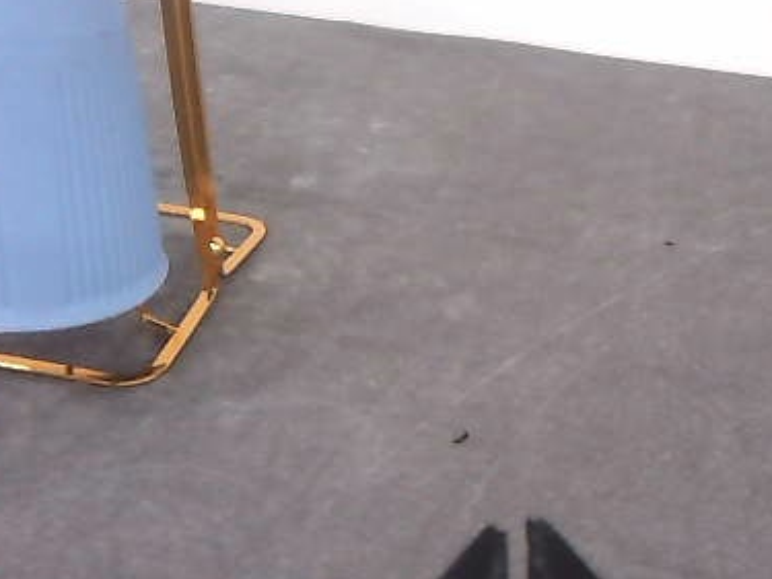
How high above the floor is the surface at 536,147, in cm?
0.0
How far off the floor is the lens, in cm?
20.7
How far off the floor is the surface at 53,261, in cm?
6.1
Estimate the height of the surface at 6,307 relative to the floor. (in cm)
4.9
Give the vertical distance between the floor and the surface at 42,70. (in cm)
11.5
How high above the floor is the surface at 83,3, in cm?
13.0
